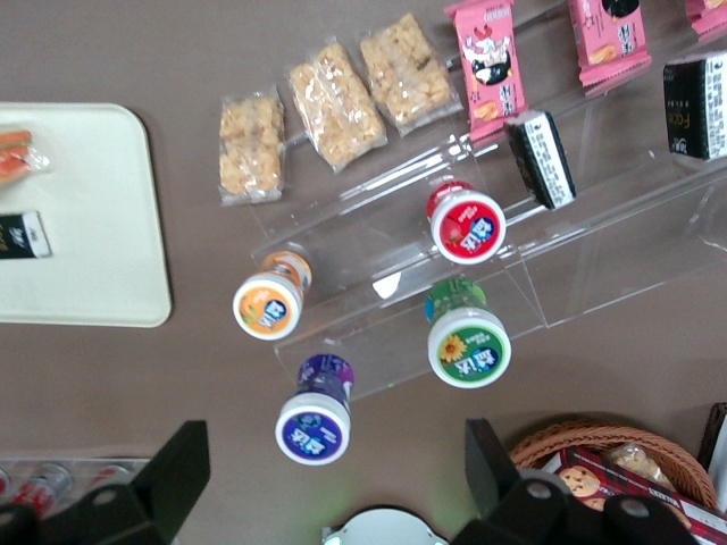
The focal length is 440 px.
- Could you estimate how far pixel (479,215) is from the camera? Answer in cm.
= 32.5
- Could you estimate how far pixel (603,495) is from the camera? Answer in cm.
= 49.9
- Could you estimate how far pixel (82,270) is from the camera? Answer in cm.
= 54.2
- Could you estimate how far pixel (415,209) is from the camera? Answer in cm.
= 49.3
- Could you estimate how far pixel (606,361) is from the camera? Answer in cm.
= 54.5
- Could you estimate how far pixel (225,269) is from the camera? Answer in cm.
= 53.2
